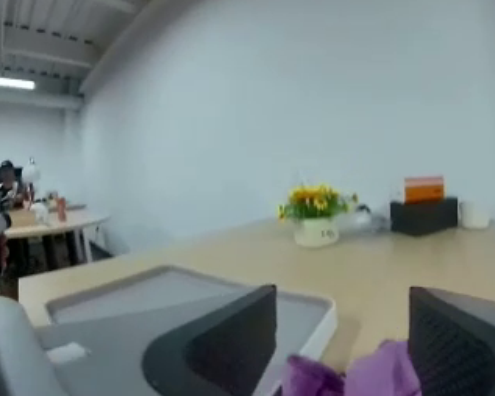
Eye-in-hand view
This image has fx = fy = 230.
Input: how far apart the spot at pixel 155,241 and the spot at pixel 291,104
I need it in inches. Just the number.
Output: 66.8
Input: Tell me which of the spot at pixel 291,104 and the spot at pixel 155,241 sits nearer to the lens.
Output: spot at pixel 291,104
Input: How far back from the lens is the spot at pixel 267,191, in inches? Just the number.
Output: 47.2
Input: The spot at pixel 206,254 to the spot at pixel 397,141, how far, in inches? Just the number.
Output: 29.8
